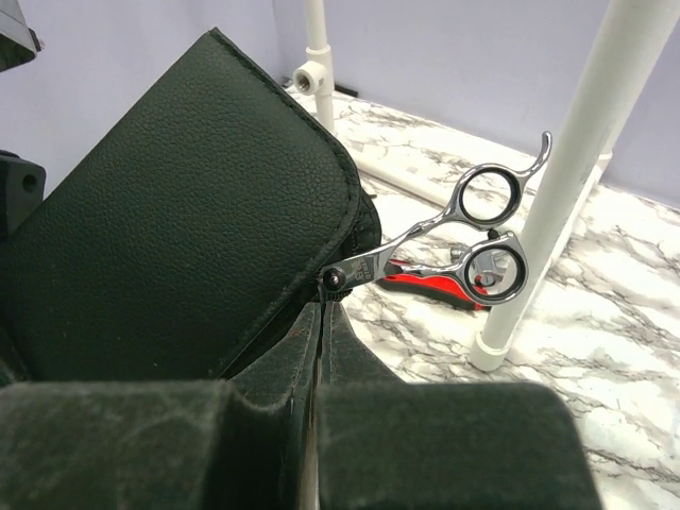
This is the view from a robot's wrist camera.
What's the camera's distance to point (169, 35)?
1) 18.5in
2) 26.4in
2
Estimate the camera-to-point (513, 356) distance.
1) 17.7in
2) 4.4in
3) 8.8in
1
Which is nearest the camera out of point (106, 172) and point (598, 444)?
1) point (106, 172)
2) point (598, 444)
1
